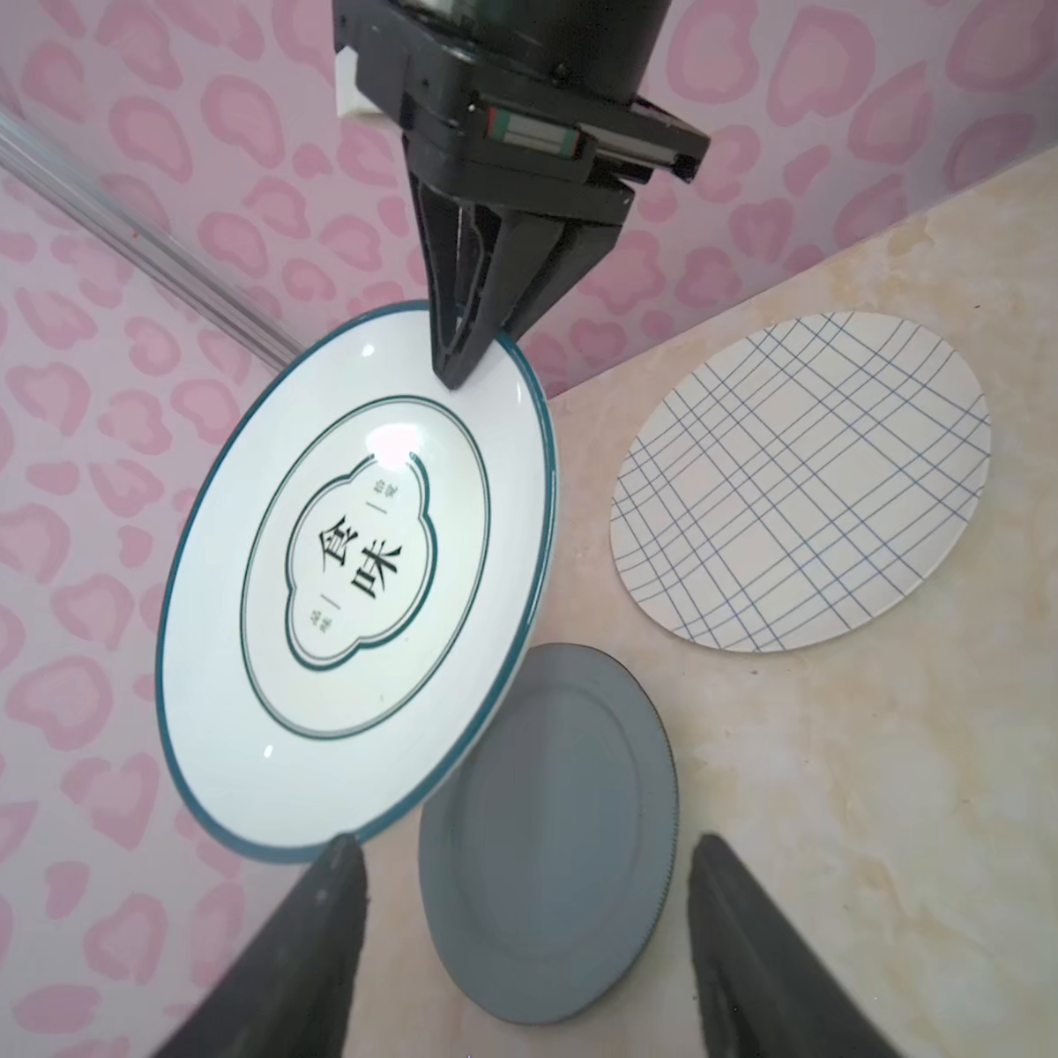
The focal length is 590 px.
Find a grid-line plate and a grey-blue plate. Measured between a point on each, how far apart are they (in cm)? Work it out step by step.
Grid-line plate: pixel (800, 481), depth ~ 40.4 cm
Grey-blue plate: pixel (548, 825), depth ~ 41.2 cm
Gap across the image ~ 28.1 cm
Depth gap = 41.2 - 40.4 = 0.8 cm
Straight-line distance = sqrt(gap across the image**2 + depth gap**2) = sqrt(28.1**2 + 0.8**2) = 28.1 cm
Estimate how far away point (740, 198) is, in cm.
52.0
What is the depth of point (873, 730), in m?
0.32
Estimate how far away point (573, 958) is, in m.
0.35
